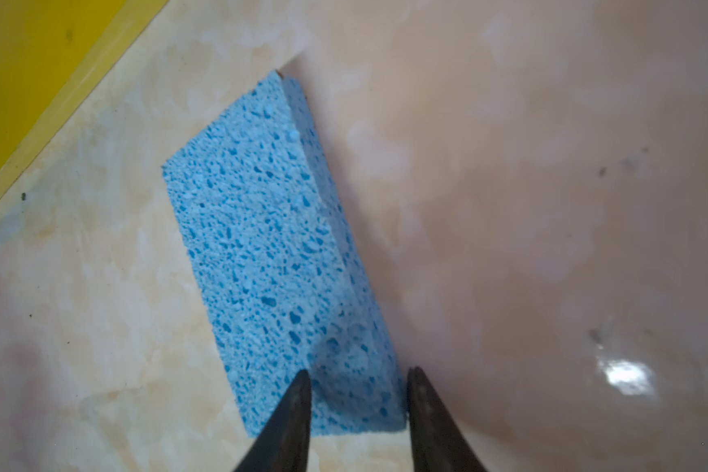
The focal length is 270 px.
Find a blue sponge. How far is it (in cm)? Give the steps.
Location: (280, 274)
Edges: (223, 112), (334, 434)
Span in pixels = √((334 − 223)² + (434 − 112)²) = 341 px
Physical span ≈ 11.7 cm
Distance = focal length × physical span ÷ span in pixels = 270 × 11.7 ÷ 341 = 9.3 cm
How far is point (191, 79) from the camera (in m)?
0.13
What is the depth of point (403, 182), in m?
0.09
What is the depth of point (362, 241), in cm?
10.1
